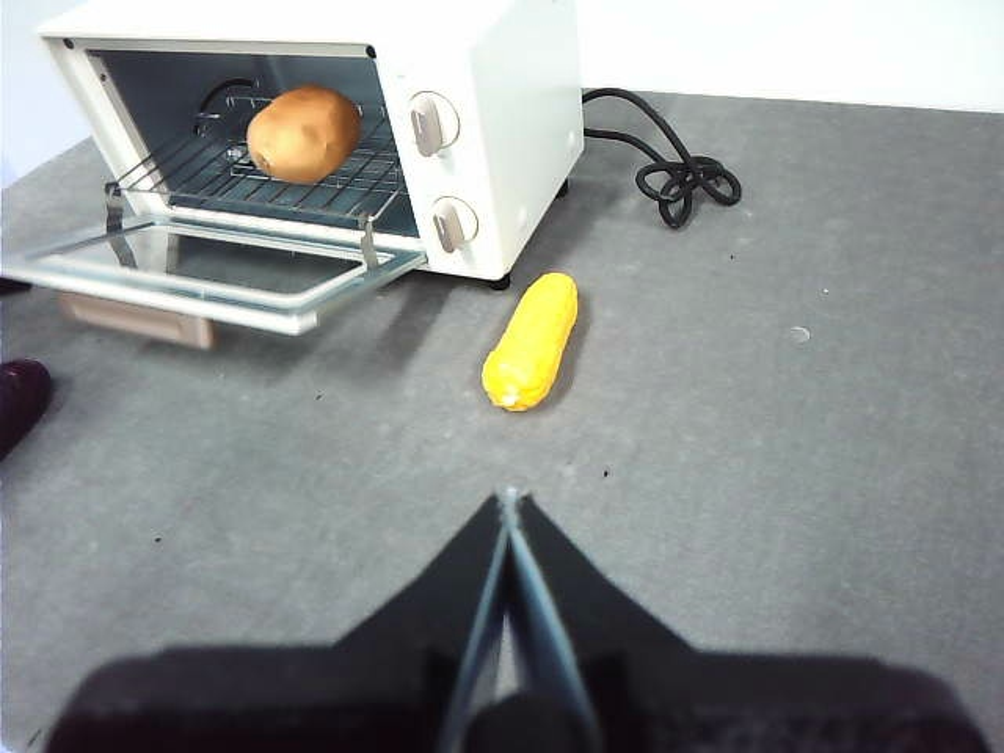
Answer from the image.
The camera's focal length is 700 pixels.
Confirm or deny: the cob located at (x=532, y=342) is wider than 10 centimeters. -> No.
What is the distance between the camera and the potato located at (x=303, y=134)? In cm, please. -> 50.0 centimeters from the camera.
